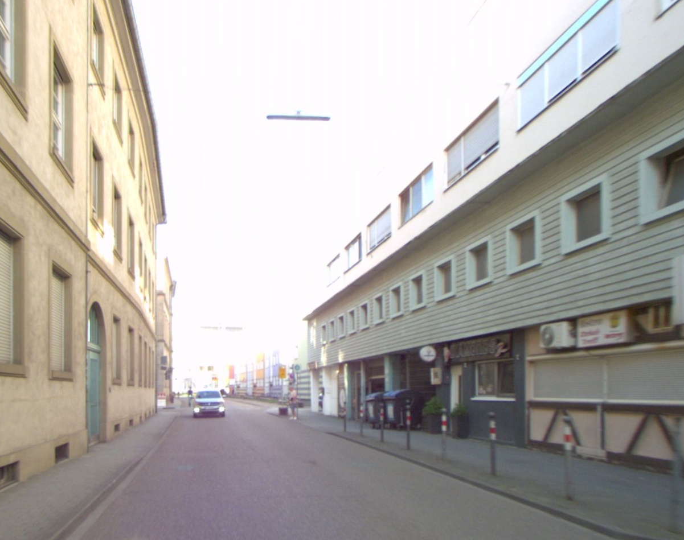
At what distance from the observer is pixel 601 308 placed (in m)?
11.0

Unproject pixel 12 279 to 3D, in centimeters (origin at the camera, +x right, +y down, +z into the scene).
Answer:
(-516, 5, 742)

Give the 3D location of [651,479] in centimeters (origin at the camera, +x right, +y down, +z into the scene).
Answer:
(520, 369, 975)

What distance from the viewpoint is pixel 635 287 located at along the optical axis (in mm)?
10368

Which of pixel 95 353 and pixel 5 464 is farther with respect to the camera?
pixel 95 353

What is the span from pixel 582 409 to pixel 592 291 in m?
2.37

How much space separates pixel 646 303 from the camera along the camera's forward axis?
33.1ft

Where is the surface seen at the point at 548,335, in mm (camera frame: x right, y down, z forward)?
(4223, 1536, 12334)

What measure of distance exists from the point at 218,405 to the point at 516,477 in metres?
19.5

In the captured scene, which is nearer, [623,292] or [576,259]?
[623,292]

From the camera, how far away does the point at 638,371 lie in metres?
10.6

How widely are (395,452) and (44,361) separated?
8739mm

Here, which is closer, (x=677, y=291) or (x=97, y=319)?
(x=677, y=291)

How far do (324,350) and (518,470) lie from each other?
2131 centimetres

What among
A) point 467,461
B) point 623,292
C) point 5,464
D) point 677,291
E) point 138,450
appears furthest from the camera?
point 138,450

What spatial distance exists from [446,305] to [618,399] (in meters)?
6.58

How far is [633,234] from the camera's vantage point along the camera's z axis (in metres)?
10.6

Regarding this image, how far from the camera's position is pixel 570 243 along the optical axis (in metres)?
12.0

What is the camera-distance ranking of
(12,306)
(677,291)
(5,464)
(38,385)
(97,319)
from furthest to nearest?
(97,319), (677,291), (38,385), (12,306), (5,464)

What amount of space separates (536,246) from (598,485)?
5.76m

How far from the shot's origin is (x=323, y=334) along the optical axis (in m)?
31.5

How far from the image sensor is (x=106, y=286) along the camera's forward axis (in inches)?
567

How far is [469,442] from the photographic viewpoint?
1524 centimetres
